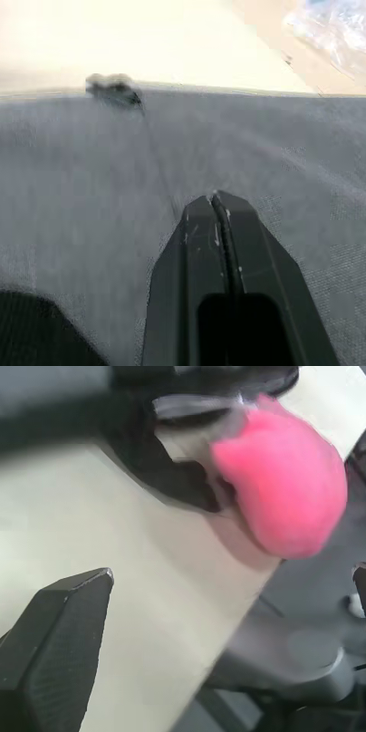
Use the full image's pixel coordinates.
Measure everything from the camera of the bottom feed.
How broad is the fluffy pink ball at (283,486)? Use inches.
3.0 in, roughly.
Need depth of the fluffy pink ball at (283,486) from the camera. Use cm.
It's about 18.7 cm away.
